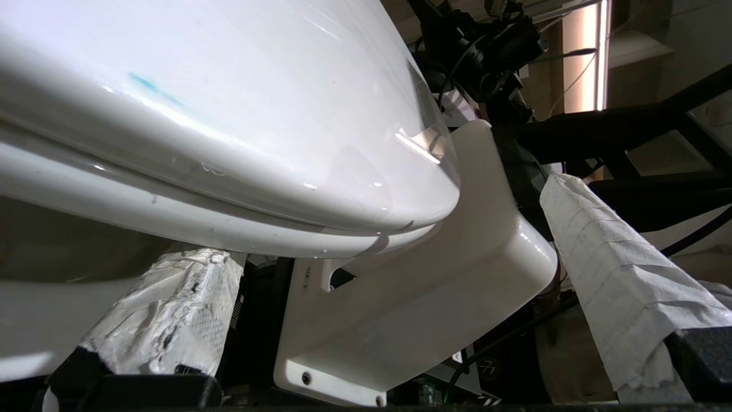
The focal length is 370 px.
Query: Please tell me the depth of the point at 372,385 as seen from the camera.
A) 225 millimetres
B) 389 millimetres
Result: B)
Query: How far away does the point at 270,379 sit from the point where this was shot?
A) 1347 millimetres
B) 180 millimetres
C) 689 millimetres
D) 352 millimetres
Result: D)
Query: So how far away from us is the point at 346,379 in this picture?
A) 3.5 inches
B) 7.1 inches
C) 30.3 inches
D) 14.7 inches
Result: D)
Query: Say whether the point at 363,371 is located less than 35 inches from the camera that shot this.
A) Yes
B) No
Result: A)
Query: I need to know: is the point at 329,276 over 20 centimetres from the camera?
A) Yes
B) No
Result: A)
